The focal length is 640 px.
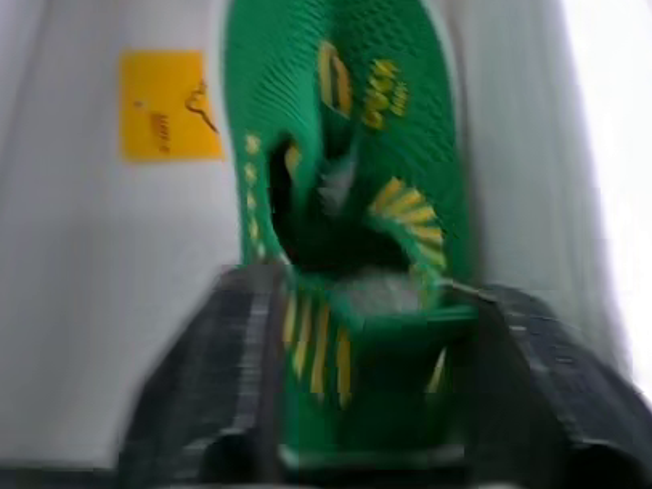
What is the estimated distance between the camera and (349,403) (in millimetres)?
107

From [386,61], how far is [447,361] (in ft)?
0.24

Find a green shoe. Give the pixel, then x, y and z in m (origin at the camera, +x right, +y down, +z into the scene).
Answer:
(333,185), at (0.002, -0.013, 0.138)

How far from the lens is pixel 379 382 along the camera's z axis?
4.17 inches

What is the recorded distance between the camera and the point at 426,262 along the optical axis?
12.1 cm

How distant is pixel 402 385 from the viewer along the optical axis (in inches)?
4.14

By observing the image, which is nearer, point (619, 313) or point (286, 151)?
point (619, 313)

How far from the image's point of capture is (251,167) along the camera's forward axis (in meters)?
0.14

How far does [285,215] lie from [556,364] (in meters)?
0.07

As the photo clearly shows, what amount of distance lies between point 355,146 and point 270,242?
30 mm

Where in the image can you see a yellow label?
[167, 103]

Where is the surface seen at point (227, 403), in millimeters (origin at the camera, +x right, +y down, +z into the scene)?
(-10, 16, 64)

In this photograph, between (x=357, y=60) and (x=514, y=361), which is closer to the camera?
(x=514, y=361)

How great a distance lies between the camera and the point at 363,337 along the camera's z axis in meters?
0.10

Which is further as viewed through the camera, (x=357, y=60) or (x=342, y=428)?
(x=357, y=60)

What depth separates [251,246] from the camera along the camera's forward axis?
0.13 m

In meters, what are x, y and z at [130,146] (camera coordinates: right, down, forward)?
(-0.054, -0.027, 0.177)

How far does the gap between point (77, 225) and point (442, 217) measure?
9.4 cm

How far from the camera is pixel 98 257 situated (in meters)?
0.16
